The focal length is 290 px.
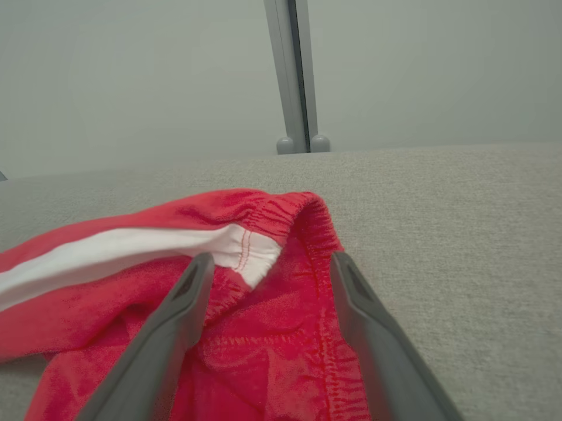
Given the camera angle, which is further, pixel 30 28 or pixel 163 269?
pixel 30 28

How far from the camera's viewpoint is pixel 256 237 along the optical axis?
0.384 ft

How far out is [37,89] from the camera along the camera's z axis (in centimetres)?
66.8

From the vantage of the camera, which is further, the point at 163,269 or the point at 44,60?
the point at 44,60

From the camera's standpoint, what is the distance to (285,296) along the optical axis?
0.123m

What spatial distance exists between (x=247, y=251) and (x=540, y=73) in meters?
0.597

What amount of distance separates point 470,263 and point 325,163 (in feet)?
0.499

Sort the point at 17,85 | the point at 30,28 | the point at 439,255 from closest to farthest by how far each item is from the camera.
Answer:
the point at 439,255
the point at 30,28
the point at 17,85

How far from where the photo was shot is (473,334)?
12.5 centimetres

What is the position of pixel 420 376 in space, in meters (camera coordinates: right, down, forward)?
(0.030, 0.036, 0.061)

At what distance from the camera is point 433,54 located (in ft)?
1.600

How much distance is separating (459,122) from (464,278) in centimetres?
49.3

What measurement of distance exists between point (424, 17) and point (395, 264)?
465 mm

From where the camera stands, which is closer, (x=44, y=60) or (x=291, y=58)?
(x=291, y=58)

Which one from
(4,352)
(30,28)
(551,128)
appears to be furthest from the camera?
(30,28)

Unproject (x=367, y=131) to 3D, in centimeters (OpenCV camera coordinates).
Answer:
(16.9, -15.4, 59.0)

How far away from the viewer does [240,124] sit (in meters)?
0.634

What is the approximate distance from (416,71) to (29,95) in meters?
0.866

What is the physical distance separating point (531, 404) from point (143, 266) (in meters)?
0.157

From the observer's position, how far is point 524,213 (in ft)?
0.599

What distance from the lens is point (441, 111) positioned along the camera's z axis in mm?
538

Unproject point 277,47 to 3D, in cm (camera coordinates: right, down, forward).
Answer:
(-0.7, -28.9, 53.1)

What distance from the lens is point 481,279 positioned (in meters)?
0.146
